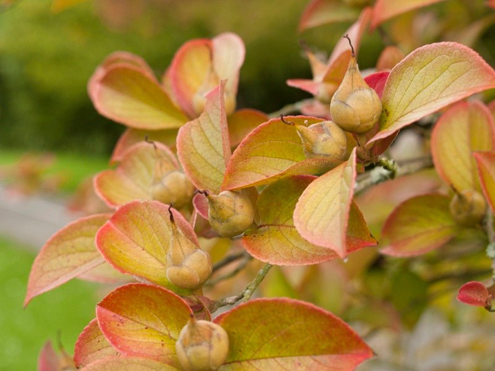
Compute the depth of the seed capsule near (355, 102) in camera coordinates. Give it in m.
0.268 m.

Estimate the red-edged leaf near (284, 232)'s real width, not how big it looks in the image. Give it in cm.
2.8 cm.

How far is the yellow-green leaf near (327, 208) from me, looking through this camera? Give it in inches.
10.0 in.

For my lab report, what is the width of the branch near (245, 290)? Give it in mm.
3 mm.

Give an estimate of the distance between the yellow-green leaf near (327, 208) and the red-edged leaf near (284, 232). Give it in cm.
3.4 cm.

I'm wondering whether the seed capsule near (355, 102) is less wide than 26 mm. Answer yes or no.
Yes.

